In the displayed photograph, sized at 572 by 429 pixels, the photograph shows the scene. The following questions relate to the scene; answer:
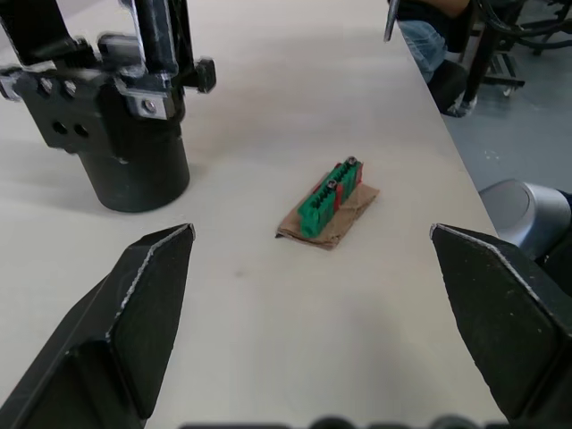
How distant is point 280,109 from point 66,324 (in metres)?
0.205

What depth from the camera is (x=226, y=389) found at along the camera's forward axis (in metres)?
0.105

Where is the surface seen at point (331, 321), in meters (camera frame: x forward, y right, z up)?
(0.123, 0.015, -0.038)

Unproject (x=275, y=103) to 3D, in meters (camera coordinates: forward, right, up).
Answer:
(0.248, -0.008, 0.077)

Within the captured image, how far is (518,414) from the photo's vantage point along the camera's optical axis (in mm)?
66

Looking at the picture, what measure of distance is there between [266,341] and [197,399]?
0.089ft

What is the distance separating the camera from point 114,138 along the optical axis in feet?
0.427

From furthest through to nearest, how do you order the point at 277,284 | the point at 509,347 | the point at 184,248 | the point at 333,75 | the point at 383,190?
the point at 333,75 → the point at 383,190 → the point at 277,284 → the point at 184,248 → the point at 509,347

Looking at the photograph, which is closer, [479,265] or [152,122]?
[479,265]

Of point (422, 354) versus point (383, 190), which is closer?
point (422, 354)

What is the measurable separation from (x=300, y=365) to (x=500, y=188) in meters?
0.321

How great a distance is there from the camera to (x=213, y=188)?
178mm

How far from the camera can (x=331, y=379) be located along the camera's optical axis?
0.353 ft

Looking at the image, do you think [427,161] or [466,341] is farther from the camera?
[427,161]

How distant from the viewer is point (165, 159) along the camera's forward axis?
0.158m

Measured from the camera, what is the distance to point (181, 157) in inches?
6.65

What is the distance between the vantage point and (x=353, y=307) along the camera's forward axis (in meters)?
0.127

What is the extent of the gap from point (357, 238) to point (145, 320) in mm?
104

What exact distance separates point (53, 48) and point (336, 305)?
0.153m

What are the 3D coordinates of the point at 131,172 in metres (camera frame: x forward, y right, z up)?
(0.149, -0.066, 0.017)

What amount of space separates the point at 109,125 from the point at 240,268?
7.2cm

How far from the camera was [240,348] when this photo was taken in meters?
0.115

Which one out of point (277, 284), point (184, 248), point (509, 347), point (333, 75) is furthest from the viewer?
point (333, 75)
